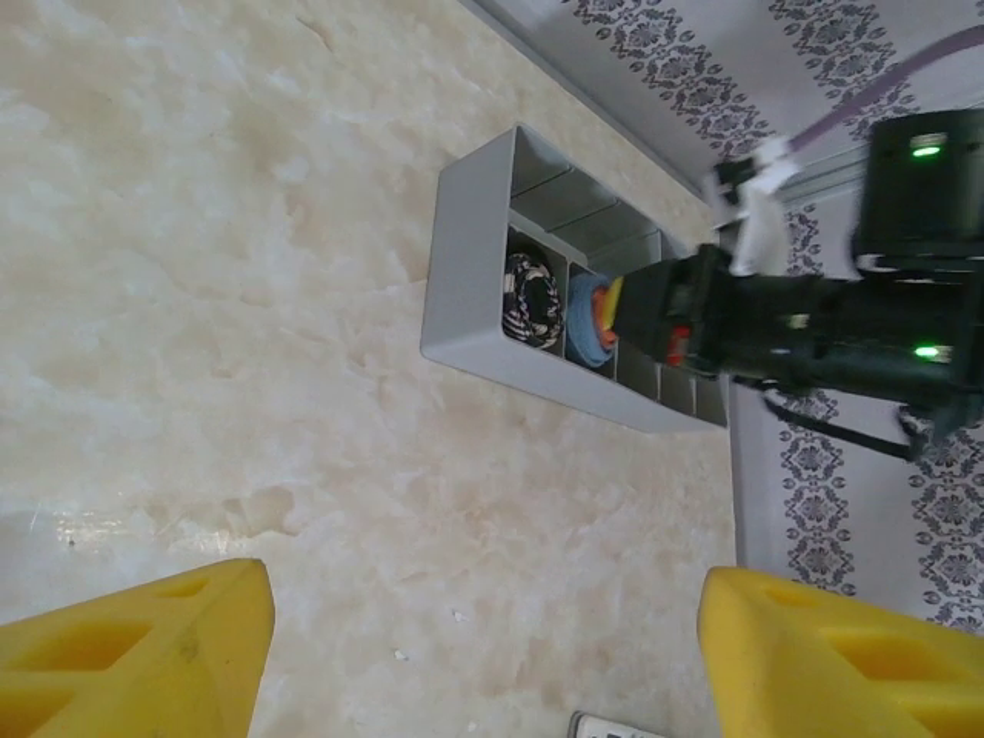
For the fingertips to be even with the blue sock near [588, 315], the arm must advance 32.9cm.
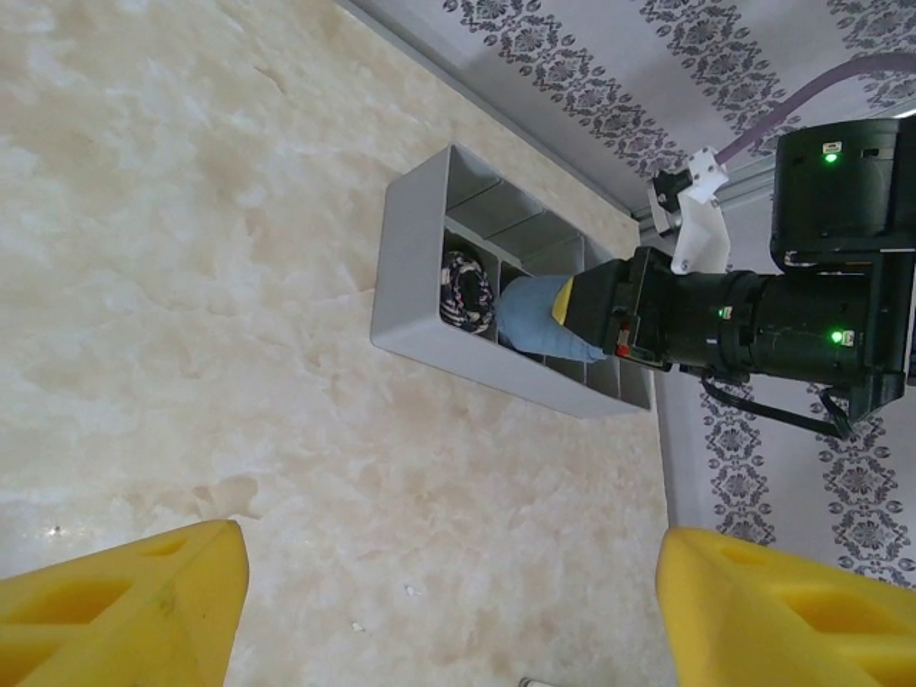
For the fingertips to be even with the black striped sock near [465, 291], the arm must advance 31.4cm.
